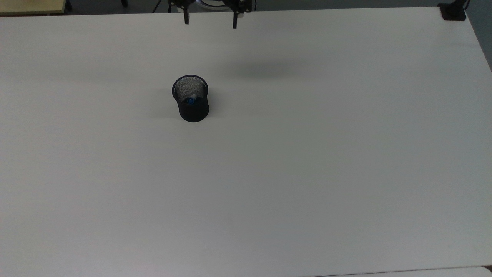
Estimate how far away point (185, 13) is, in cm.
63.7
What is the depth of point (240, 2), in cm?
63.0
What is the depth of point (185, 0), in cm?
61.1
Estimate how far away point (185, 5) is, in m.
0.620
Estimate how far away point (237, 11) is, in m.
0.627
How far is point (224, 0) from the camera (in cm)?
60.2
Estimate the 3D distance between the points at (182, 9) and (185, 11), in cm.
0.7
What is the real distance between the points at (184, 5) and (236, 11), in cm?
9.4
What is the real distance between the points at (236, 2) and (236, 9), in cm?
1.9
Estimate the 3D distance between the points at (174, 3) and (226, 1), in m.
0.096
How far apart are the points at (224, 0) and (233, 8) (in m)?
0.027
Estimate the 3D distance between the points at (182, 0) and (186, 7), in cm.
2.0
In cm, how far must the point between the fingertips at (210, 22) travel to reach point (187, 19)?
4.4
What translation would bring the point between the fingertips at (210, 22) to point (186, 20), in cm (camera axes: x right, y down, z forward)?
-4.3, 0.1, -1.7
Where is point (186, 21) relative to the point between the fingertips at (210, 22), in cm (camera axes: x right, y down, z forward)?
-4.4, 0.3, -1.5
